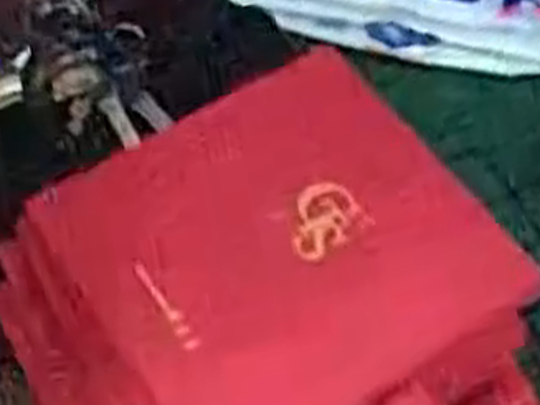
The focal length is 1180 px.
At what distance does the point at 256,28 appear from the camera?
1.882ft

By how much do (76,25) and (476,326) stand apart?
0.791 ft

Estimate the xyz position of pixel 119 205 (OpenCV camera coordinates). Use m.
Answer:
(-0.056, 0.001, 0.450)

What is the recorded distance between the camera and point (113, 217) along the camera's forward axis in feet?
1.471

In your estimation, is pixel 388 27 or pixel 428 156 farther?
pixel 388 27

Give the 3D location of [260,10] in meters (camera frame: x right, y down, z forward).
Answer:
(-0.004, -0.090, 0.567)

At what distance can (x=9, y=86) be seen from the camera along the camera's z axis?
1.755ft

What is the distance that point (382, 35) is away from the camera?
1.837 feet

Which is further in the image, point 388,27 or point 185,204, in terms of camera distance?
point 388,27

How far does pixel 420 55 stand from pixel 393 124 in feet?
0.346

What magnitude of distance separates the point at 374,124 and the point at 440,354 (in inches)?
3.96

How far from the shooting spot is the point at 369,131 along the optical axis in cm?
46.1

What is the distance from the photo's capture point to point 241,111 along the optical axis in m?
0.461

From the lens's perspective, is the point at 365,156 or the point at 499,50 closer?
the point at 365,156

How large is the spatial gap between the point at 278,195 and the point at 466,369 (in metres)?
0.099

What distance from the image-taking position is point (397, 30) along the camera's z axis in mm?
559

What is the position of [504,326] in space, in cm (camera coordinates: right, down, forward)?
(8.4, 4.4, 41.6)

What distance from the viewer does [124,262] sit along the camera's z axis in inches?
17.35

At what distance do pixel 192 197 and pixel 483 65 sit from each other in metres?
0.181

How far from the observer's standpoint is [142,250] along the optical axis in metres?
0.441
